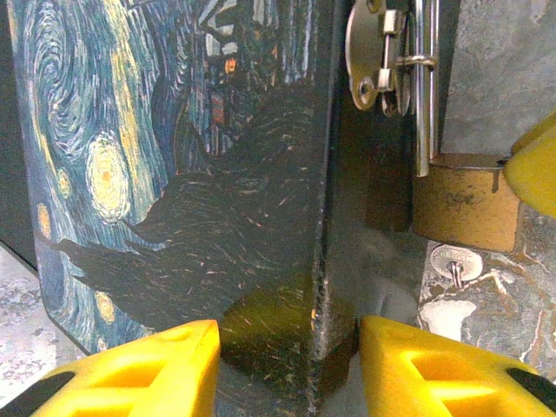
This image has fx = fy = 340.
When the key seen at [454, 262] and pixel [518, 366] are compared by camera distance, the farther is the key seen at [454, 262].
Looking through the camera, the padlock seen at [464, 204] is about 0.096 m away.
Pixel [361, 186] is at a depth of 0.075 m.
